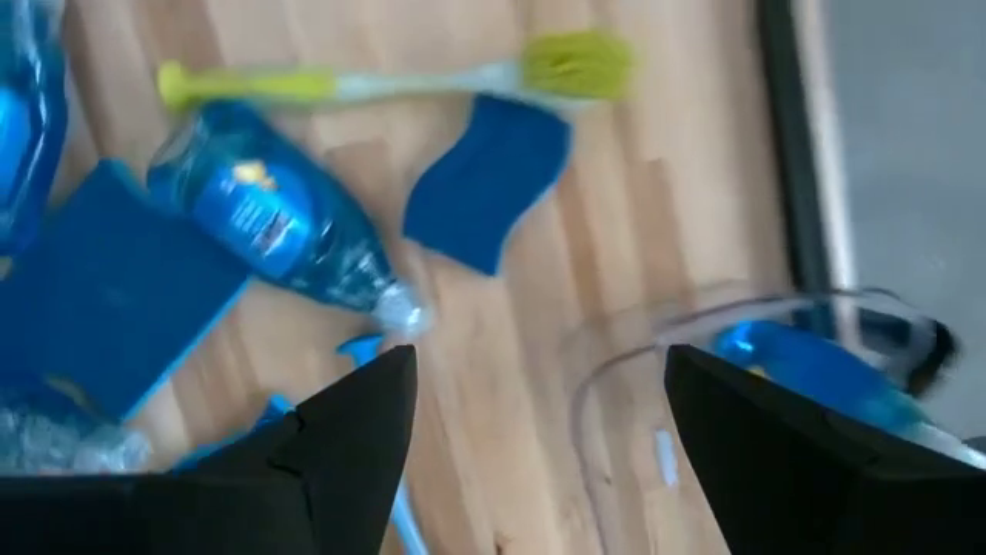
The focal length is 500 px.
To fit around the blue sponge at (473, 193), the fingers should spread 5.8 cm.
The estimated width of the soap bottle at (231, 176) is 6.6 cm.
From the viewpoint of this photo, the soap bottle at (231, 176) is 25.8 cm away.
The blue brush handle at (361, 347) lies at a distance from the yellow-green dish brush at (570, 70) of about 20.6 cm.
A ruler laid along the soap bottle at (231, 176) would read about 16.4 cm.
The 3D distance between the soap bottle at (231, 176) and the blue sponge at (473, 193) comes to 12.9 cm.
